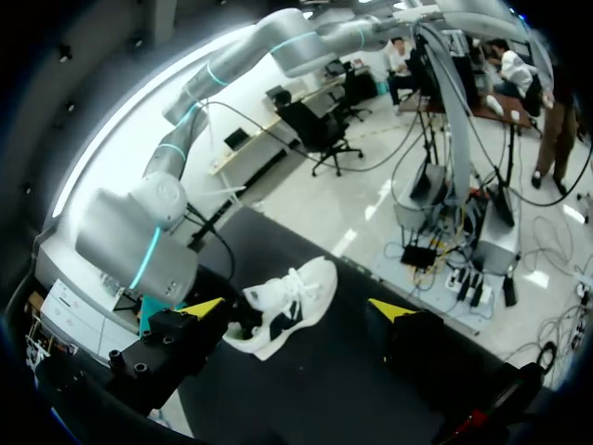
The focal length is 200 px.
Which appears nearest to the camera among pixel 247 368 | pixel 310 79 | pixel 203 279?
pixel 203 279

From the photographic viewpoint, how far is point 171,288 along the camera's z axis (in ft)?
0.677

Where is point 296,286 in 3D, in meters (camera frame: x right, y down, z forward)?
(0.001, 0.129, 0.382)

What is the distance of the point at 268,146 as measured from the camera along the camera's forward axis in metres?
3.346

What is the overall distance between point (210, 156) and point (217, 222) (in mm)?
1104

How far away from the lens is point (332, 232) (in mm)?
1634

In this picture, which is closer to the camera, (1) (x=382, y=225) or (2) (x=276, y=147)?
(1) (x=382, y=225)

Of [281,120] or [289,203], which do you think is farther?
[281,120]

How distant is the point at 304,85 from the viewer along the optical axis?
10.500 feet

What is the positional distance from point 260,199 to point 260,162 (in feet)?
3.127

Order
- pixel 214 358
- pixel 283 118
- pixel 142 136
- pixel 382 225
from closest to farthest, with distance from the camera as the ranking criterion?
1. pixel 214 358
2. pixel 382 225
3. pixel 283 118
4. pixel 142 136

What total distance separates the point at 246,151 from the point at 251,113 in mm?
681

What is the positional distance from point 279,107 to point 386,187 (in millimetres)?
1294

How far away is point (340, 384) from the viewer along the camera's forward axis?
26.2 cm

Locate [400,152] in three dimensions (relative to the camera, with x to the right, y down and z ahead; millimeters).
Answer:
(1134, -771, 1847)

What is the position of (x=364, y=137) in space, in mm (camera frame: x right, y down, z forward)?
(949, -1196, 2441)

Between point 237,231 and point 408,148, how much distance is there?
1.983 meters

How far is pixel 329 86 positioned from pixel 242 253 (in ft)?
11.129

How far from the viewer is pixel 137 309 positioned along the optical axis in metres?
2.178

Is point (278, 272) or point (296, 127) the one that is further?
point (296, 127)

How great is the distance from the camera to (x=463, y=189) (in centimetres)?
68.1

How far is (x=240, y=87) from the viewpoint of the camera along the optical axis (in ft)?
8.601

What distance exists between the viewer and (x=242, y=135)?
2717 mm
